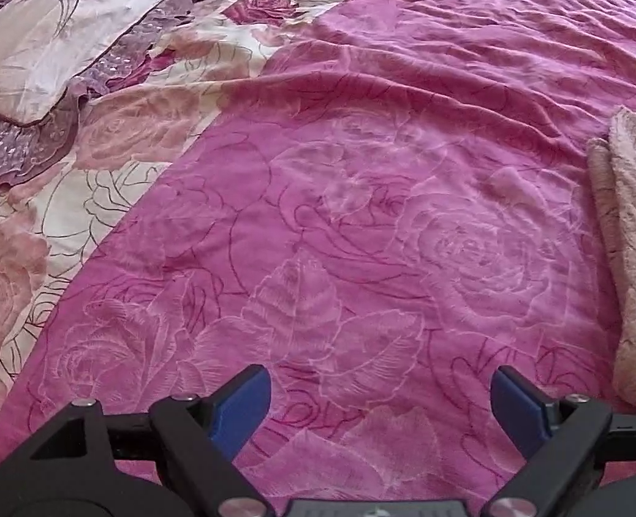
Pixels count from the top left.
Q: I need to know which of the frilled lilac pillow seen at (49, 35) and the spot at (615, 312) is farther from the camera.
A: the frilled lilac pillow seen at (49, 35)
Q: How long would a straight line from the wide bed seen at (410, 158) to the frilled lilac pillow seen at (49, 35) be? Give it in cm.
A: 41.7 centimetres
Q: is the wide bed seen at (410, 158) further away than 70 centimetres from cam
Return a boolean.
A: false
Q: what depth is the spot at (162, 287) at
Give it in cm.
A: 24.5 centimetres
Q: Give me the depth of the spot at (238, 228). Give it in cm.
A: 26.9 centimetres
